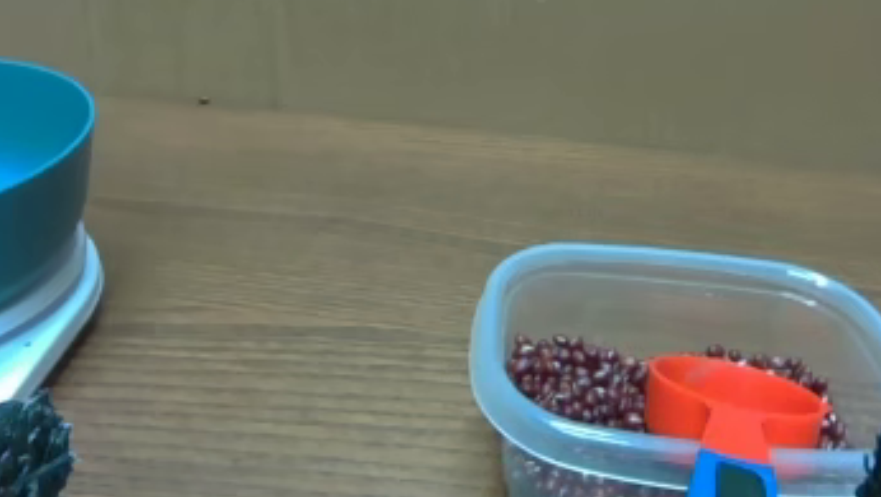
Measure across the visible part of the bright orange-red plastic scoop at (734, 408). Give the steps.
True size ≈ 6.0 cm
Edges: (647, 381), (819, 436)
Apparent size = √((819 - 647)² + (436 - 381)²) = 181 px
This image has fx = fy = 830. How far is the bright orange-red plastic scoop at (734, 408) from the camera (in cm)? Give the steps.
Distance from the camera = focal length × true size / apparent size = 830 × 6.0 / 181 = 27.5 cm
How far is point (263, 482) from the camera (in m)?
0.317
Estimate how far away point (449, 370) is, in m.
0.384
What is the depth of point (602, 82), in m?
0.608
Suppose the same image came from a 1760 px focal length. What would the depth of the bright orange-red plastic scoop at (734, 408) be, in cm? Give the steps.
Distance from the camera = focal length × true size / apparent size = 1760 × 6.0 / 181 = 58.3 cm
